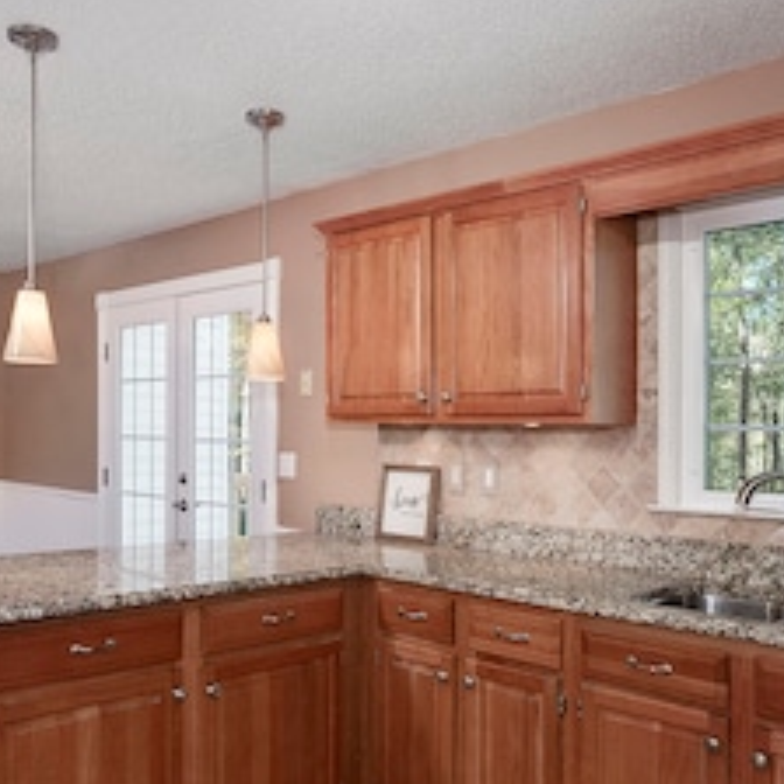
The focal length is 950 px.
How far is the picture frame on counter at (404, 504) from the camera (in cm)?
395.5
